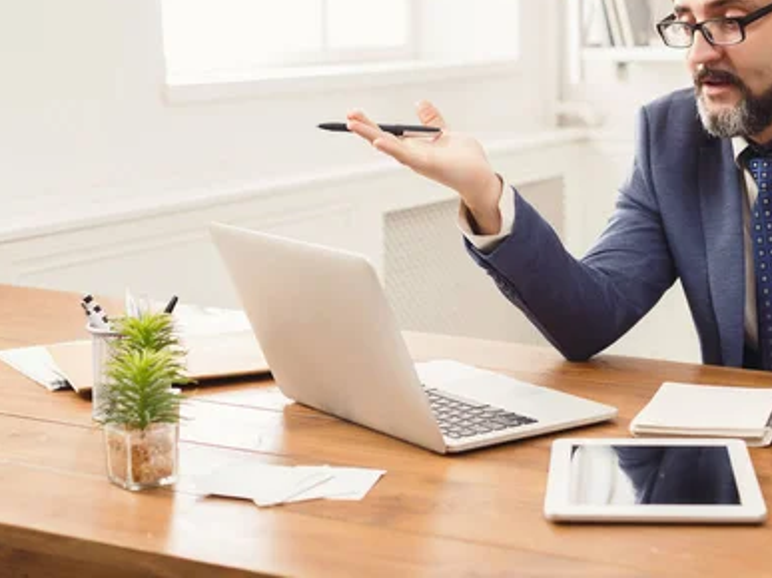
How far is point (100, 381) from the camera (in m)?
1.312
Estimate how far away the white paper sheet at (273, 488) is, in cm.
125.1
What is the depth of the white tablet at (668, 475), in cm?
121.8
